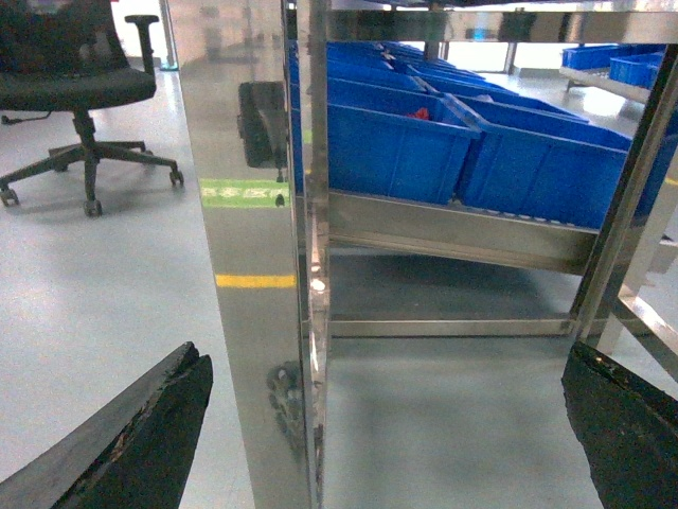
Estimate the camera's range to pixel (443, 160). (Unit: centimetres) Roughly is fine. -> 83 centimetres
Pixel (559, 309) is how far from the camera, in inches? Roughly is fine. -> 43 inches
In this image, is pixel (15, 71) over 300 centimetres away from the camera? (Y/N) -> N
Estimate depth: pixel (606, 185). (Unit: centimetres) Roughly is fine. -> 87 centimetres
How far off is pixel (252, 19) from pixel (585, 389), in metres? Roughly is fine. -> 0.14 metres
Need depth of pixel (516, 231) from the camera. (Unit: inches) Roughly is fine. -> 34 inches
